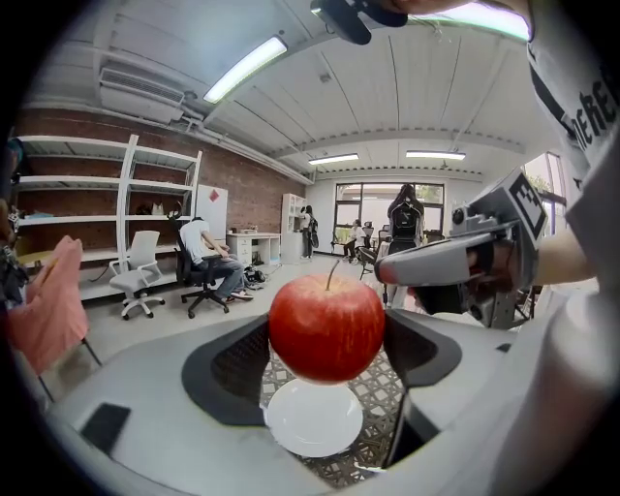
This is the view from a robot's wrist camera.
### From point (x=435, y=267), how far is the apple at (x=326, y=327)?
It comes to 0.09 m.

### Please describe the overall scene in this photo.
The photo shows a wide, fisheye view of an indoor workspace with a brick wall, metal shelving, office chairs and large windows at the far end. In the foreground, a gripper holds a piece of fruit above a dish on a patterned surface. Several people are visible in the background, including one seated on a chair to the left.

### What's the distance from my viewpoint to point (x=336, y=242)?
I'd say 4.50 m.

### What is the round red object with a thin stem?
An apple.

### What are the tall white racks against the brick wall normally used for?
Storing items.

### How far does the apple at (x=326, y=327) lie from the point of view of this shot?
Roughly 0.10 m from the viewpoint.

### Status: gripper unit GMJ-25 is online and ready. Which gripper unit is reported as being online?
GMJ-25.

